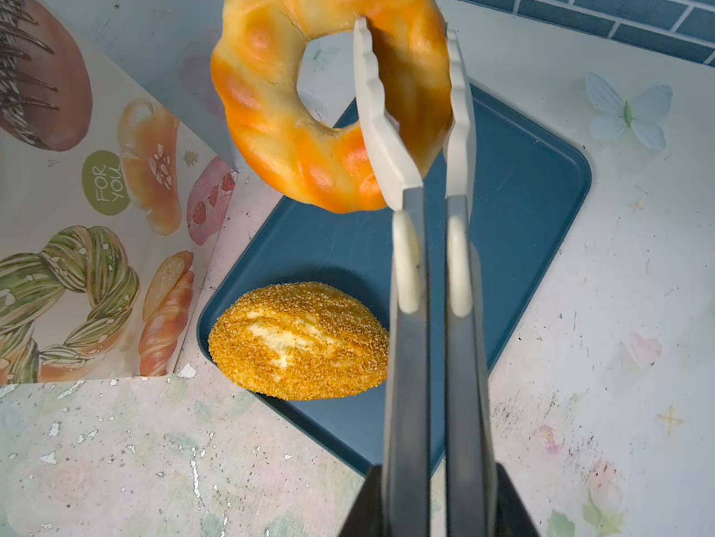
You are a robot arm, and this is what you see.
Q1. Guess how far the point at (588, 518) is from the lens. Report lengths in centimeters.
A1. 31.9 centimeters.

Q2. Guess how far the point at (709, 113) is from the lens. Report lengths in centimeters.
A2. 37.1 centimeters.

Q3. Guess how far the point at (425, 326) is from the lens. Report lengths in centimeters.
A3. 8.0 centimeters.

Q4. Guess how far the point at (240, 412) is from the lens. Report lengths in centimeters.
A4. 40.1 centimeters.

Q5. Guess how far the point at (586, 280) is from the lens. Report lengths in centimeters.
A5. 36.1 centimeters.

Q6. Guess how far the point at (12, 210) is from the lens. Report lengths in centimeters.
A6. 24.3 centimeters.

